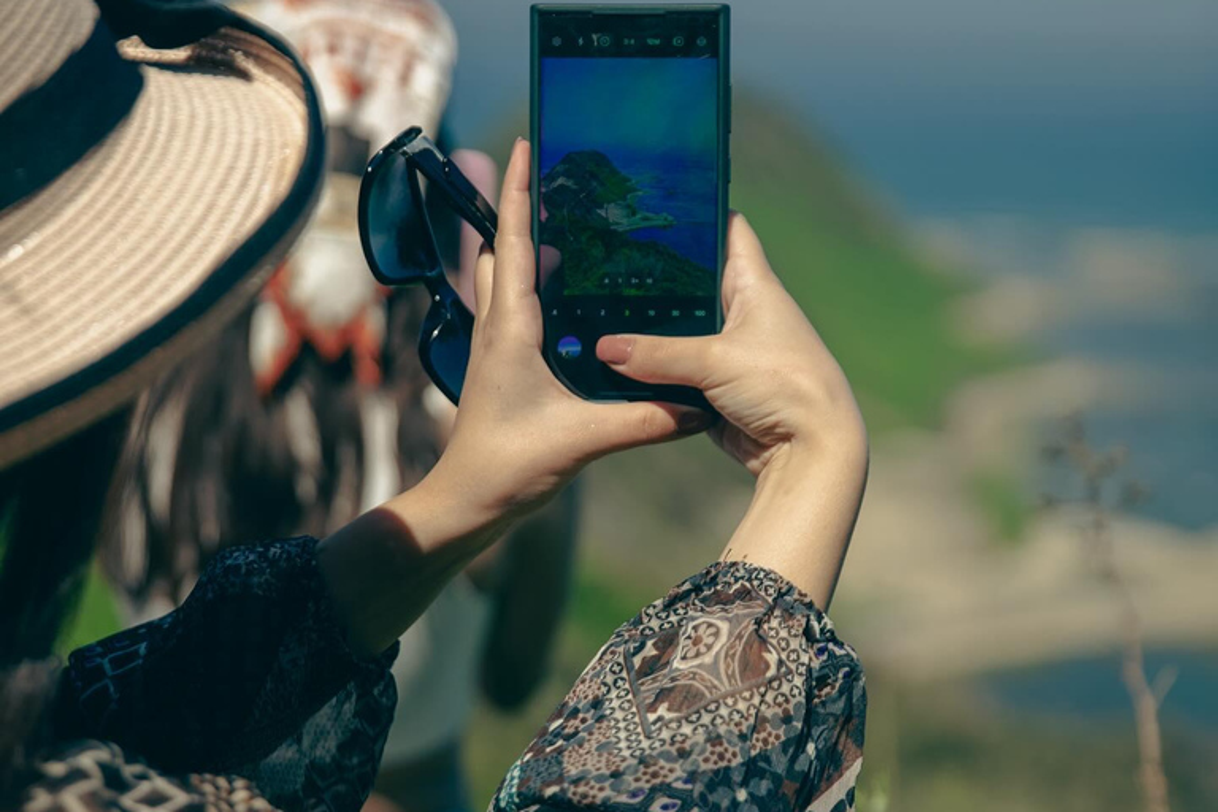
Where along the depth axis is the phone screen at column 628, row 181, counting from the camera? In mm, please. Roughly 936 millimetres.
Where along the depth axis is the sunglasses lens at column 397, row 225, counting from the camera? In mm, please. Roughly 964 millimetres.
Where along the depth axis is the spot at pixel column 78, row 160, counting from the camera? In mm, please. Roughly 819 millimetres.
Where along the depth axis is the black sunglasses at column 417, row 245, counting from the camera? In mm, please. Roughly 970 millimetres.
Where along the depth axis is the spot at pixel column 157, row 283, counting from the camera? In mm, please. Roughly 814 millimetres.
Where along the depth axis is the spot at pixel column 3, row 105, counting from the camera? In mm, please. Roughly 788 millimetres.
